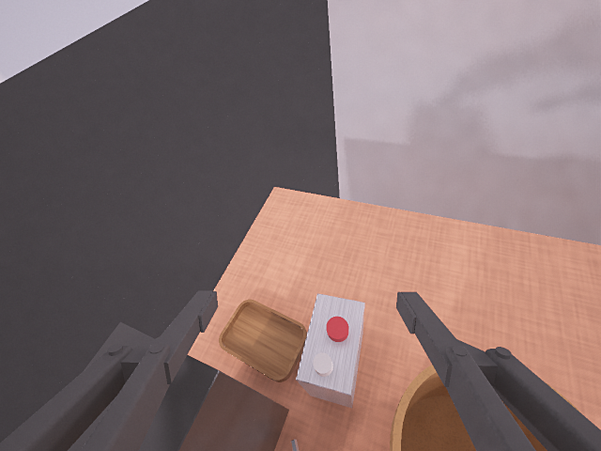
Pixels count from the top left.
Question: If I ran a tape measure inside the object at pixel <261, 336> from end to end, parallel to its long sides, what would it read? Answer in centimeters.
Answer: 7 centimeters

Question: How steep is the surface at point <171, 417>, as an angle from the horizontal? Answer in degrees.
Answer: 0°

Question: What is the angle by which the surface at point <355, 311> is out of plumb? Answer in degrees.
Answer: 90°

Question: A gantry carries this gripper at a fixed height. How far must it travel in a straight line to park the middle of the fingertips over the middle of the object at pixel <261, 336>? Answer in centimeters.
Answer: 7 centimeters

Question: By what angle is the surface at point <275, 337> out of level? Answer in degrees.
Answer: 0°

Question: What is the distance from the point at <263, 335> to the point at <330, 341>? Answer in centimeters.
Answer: 11 centimeters

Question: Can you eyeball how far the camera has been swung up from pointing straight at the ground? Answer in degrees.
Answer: 38°

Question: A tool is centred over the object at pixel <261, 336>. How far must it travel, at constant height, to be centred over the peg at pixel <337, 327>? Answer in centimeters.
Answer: 8 centimeters

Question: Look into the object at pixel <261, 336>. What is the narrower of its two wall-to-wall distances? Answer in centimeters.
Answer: 5 centimeters

